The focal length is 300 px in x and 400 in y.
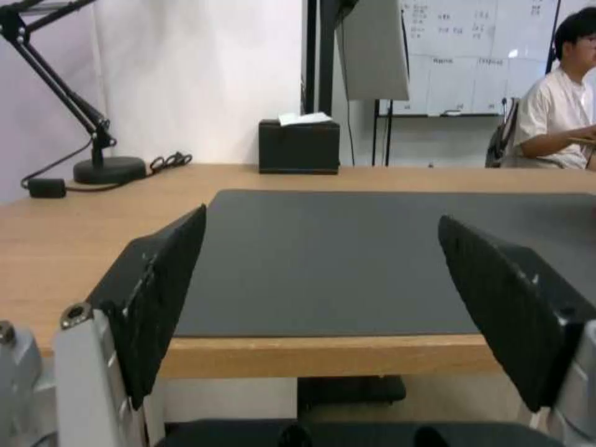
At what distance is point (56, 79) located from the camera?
2.065 feet

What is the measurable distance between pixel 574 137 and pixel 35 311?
7.605 feet

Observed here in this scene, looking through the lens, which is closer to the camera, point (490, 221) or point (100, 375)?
point (100, 375)

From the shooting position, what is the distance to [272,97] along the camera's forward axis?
84.0 cm

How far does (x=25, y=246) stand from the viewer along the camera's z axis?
1.270 feet

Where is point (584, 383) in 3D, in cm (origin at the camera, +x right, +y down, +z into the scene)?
(6.6, 2.8, 6.8)

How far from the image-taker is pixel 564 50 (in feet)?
5.985

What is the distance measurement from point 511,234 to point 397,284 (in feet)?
0.820

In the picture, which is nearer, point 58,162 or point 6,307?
point 6,307

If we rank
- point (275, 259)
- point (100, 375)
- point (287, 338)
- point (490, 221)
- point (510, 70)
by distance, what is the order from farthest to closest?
point (510, 70)
point (490, 221)
point (275, 259)
point (287, 338)
point (100, 375)

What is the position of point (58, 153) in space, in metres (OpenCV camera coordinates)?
(-0.652, -0.140, 0.813)

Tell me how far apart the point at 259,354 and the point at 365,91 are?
77.75 inches

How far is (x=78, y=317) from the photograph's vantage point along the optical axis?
73 millimetres

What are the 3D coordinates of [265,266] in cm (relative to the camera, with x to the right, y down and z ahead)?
(-3.7, 3.8, 35.1)

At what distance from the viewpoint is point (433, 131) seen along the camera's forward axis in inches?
121.27

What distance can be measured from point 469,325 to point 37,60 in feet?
2.735

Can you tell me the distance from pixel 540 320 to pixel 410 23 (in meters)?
3.079

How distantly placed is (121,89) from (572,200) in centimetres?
108.6

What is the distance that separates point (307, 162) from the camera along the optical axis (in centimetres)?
75.6

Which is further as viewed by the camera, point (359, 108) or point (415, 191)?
point (359, 108)

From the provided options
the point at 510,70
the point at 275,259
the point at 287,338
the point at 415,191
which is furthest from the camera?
the point at 510,70

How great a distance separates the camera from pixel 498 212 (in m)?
0.533

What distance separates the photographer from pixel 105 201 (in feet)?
1.780
